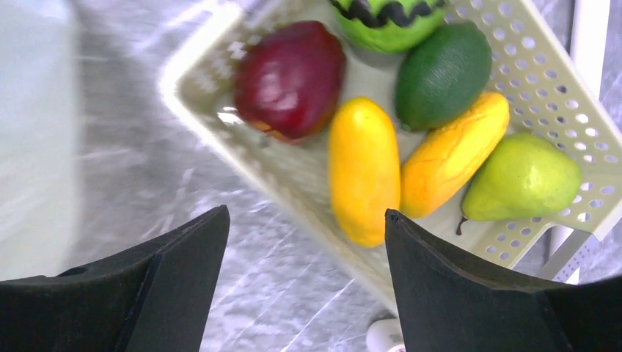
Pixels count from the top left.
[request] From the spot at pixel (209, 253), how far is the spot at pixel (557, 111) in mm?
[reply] Around 268 mm.
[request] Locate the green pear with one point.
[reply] (522, 177)
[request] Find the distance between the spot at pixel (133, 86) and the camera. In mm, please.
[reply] The spot at pixel (133, 86) sits about 239 mm away.
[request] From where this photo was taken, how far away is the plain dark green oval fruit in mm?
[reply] Looks like 223 mm.
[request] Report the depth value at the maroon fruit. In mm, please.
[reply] It's about 196 mm away.
